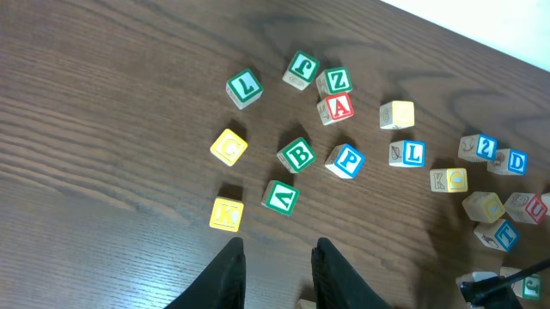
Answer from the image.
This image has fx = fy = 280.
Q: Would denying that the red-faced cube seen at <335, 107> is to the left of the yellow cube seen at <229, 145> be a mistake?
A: no
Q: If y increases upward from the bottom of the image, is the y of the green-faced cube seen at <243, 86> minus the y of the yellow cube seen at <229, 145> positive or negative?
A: positive
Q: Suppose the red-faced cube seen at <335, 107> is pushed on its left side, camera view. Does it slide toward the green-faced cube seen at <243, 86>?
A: no
